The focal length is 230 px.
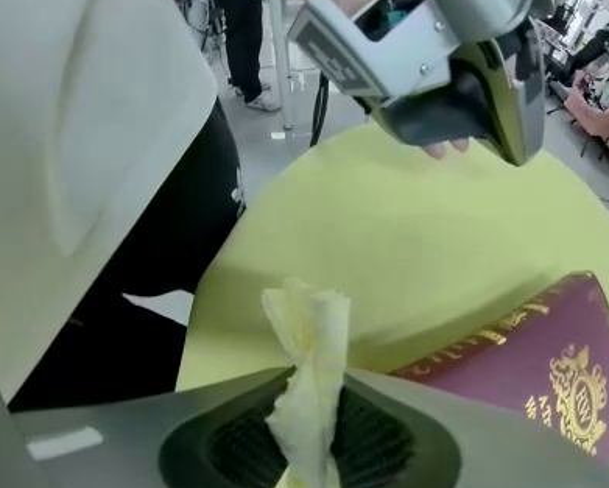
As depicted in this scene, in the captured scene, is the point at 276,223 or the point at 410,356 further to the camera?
the point at 276,223

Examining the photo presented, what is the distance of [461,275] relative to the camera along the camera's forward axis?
178mm

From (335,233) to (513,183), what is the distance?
23.2cm

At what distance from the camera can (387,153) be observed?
0.787ft

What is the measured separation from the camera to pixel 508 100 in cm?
10.1

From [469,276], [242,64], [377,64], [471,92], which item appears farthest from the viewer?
[242,64]

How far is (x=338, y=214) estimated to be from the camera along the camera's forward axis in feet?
0.691

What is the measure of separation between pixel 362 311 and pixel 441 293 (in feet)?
0.228

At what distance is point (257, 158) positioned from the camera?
4.195ft

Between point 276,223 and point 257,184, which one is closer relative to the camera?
point 276,223

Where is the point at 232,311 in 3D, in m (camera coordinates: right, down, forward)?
(-0.057, 0.052, 0.177)

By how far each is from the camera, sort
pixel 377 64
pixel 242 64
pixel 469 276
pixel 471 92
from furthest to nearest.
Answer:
pixel 242 64
pixel 469 276
pixel 471 92
pixel 377 64

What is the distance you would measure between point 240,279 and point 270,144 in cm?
129.2

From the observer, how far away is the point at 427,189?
219 mm

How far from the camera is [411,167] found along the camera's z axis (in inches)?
9.10

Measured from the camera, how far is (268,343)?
6.50 inches

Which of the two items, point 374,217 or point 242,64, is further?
point 242,64

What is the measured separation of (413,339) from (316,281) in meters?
0.088

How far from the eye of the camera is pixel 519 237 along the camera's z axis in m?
0.188

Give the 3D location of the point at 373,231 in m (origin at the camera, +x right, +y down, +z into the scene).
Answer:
(0.060, -0.011, 0.202)

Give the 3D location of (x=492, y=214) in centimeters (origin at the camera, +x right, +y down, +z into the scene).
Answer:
(19.5, -3.2, 20.2)

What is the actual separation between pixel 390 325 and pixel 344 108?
1629 millimetres

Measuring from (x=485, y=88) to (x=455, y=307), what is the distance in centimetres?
16.4
